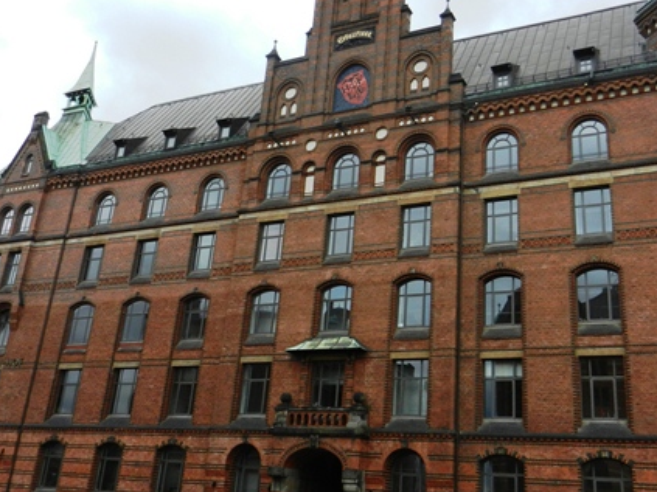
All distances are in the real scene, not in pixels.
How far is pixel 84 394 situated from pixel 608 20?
95.2 ft

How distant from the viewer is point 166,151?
37.8 m

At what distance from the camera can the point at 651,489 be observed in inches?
891

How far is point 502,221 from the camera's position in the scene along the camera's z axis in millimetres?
28374

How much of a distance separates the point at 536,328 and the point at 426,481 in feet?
21.4

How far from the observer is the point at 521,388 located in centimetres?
2589

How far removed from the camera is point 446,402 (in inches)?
1035

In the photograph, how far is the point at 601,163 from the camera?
26868 mm

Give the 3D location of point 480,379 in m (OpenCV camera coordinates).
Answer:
(5.41, 4.73, 26.50)

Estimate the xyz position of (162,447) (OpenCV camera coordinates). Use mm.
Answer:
(-6963, 8472, 32137)

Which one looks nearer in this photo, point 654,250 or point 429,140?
point 654,250

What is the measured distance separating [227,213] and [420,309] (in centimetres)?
1103

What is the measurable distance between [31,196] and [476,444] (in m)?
28.1

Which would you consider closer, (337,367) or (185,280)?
(337,367)

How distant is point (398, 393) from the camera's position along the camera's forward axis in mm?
27693

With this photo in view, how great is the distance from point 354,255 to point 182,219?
9.95 metres

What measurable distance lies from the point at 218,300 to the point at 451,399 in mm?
12018

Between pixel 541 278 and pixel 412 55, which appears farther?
pixel 412 55

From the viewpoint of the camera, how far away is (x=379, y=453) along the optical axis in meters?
26.8

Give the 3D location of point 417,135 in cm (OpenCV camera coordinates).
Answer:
(366, -455, 3064)

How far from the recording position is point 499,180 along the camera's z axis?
28.6 m
